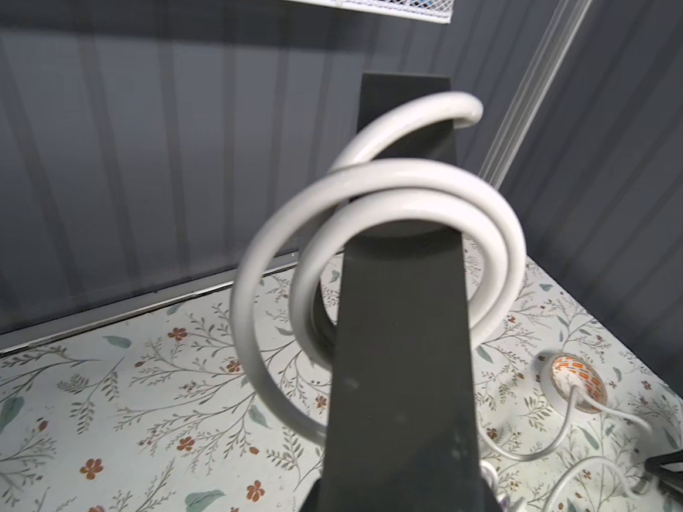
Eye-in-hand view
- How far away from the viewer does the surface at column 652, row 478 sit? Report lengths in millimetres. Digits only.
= 448
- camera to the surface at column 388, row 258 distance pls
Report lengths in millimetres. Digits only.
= 96
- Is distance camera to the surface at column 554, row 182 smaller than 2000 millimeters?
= Yep
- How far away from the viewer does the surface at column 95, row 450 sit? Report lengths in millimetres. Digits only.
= 389
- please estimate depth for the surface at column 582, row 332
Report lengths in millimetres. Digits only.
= 612
